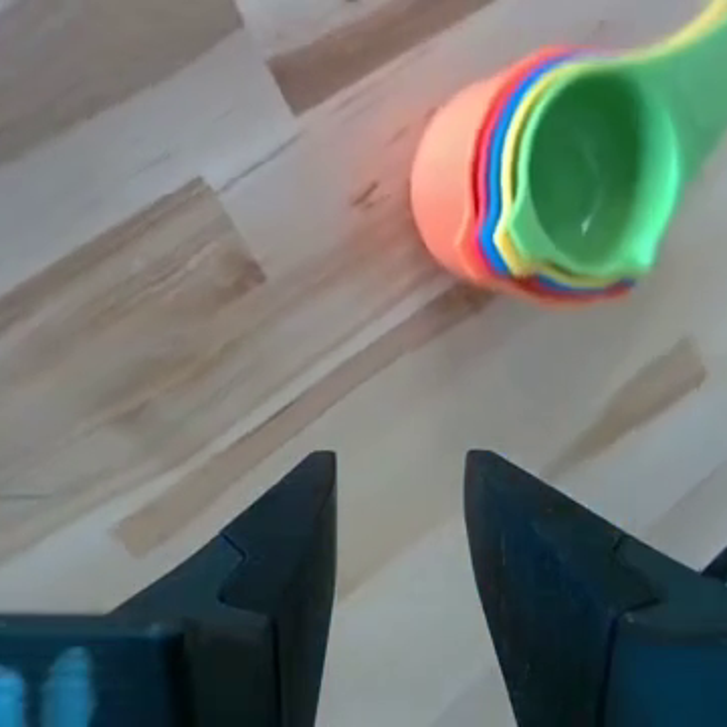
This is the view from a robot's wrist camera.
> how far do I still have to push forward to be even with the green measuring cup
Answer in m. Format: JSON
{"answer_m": 0.140}
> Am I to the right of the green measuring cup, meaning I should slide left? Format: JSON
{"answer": false}
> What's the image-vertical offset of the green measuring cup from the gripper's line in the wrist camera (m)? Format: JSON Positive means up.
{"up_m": 0.059}
